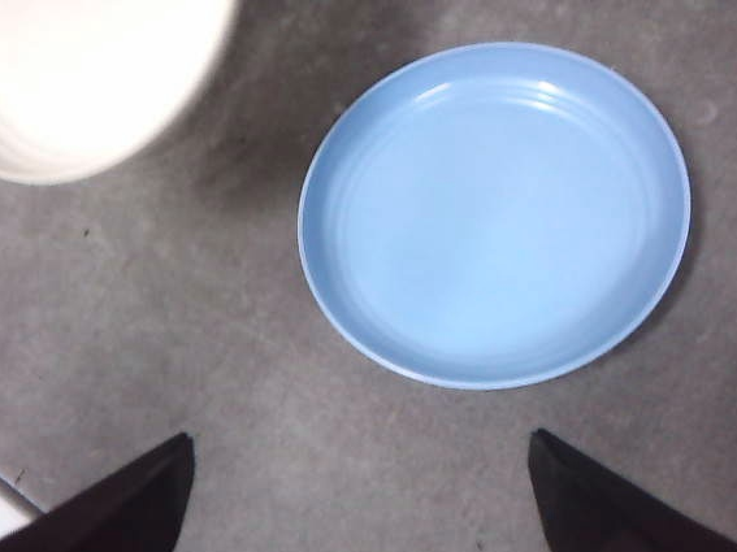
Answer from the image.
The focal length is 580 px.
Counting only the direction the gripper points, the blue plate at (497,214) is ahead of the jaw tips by 21.7 cm.
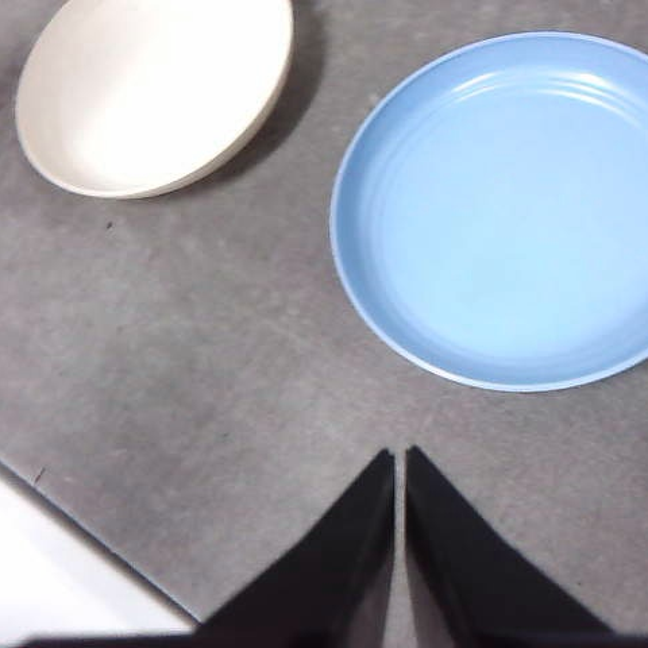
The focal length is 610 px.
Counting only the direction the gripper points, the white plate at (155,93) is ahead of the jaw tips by 33.8 cm.
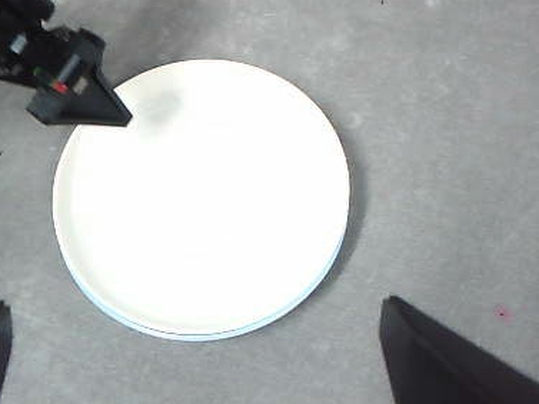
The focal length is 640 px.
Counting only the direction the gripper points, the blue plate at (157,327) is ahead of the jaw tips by 23.4 cm.
